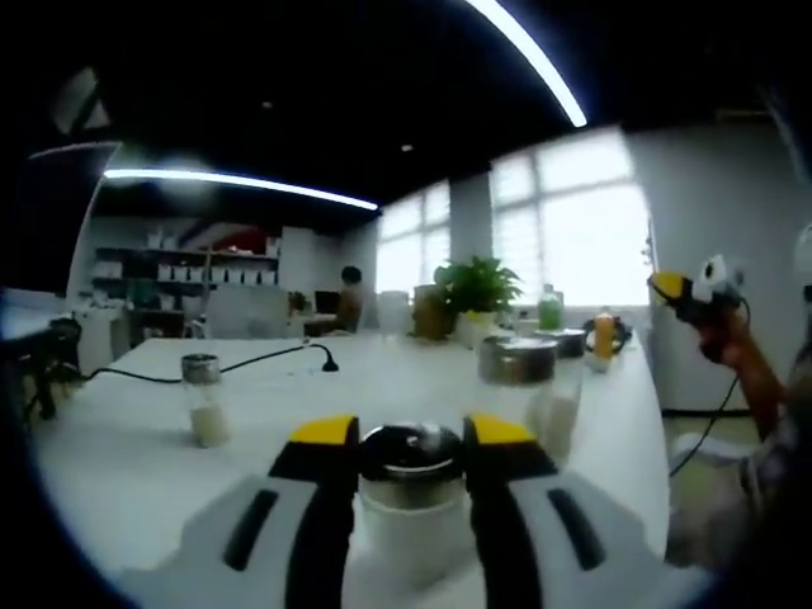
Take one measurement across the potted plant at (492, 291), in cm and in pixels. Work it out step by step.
Physical size ≈ 31.4 cm
Endpoints: (447, 309), (518, 281)
Size in the image = sqrt((518 - 447)^2 + (309 - 281)^2) = 76 px
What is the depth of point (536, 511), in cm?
4.3
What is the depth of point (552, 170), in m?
2.246
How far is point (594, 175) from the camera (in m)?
1.887
